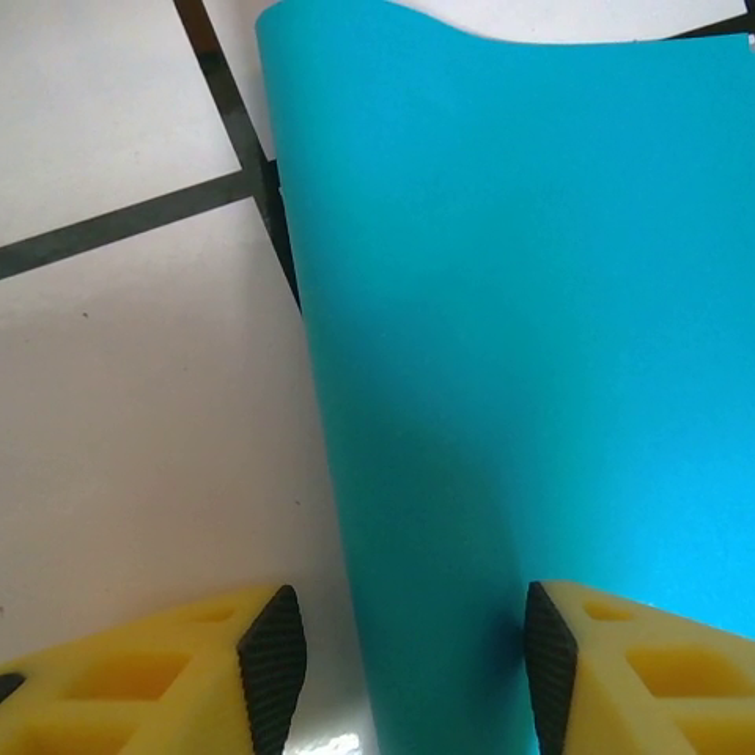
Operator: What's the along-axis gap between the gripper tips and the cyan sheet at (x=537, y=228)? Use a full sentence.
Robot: The fingertips would draw even with the cyan sheet at (x=537, y=228) after a forward move of 1.3 inches.
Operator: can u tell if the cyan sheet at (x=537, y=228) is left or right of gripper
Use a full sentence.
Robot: The lateral correction needed for the cyan sheet at (x=537, y=228) is to the right.
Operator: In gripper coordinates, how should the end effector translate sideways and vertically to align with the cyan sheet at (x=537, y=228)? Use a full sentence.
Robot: The alignment correction needed for the cyan sheet at (x=537, y=228) in the tool frame is 0.8 inches right and 2.0 inches up.
